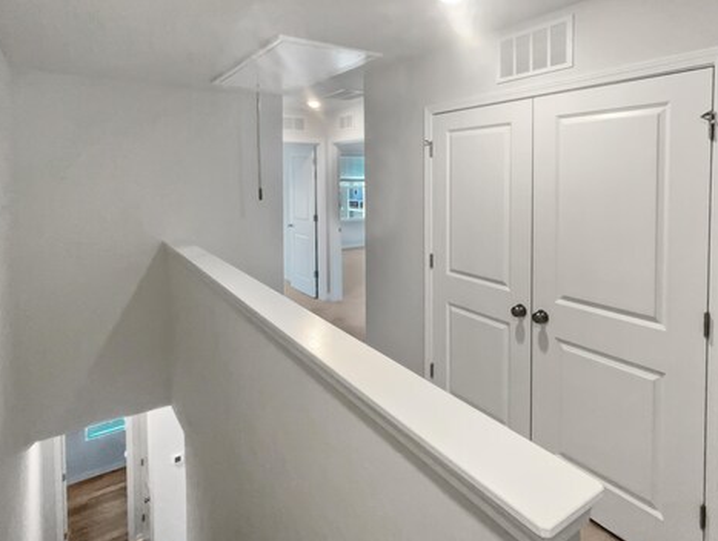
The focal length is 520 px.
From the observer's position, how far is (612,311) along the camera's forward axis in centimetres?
207

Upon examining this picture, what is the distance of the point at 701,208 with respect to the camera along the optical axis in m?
1.74

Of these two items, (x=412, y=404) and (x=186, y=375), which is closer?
(x=412, y=404)

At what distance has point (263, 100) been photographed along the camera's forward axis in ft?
14.2

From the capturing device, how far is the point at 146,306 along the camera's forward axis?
391 cm

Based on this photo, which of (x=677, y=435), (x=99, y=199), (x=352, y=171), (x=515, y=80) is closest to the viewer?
(x=677, y=435)

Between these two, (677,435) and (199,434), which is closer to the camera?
(677,435)

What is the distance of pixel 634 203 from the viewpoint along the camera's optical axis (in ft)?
6.39

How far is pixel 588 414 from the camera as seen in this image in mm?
2167

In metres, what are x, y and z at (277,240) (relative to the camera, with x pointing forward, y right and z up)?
(4.45, -0.68, 0.25)

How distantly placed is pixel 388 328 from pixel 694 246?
1.98 meters

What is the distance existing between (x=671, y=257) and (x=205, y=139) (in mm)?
3351

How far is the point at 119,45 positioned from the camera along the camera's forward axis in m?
2.82

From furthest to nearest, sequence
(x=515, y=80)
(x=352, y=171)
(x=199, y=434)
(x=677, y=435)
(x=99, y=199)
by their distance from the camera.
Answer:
(x=352, y=171) → (x=99, y=199) → (x=199, y=434) → (x=515, y=80) → (x=677, y=435)

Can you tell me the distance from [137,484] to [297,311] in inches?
222

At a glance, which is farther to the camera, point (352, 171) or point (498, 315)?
point (352, 171)

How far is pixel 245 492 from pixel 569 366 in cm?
151

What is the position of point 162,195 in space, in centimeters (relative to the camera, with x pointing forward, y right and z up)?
(391, -144, 54)

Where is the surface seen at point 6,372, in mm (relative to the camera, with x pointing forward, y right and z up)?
(3078, -2023, -592)

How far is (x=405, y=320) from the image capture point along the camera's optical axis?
128 inches

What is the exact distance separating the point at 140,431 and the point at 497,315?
5165mm

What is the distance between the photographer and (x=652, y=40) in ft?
6.12

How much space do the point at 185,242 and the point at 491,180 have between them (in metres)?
2.46
